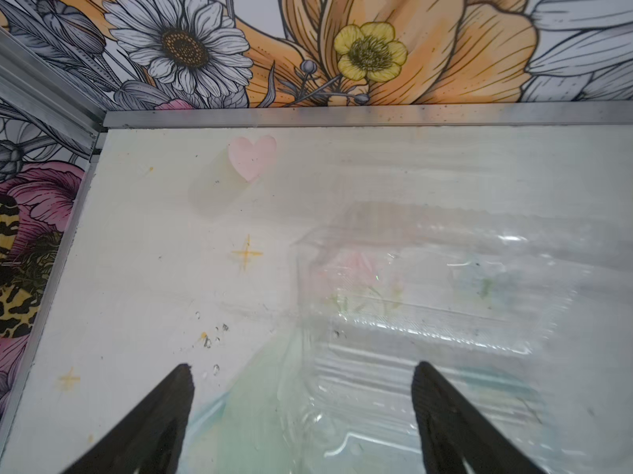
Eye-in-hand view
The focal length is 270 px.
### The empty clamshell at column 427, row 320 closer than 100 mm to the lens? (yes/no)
no

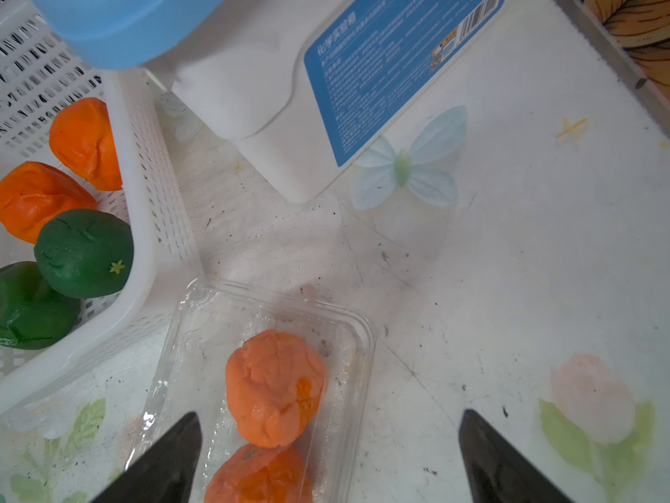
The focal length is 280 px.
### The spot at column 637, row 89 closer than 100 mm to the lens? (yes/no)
no

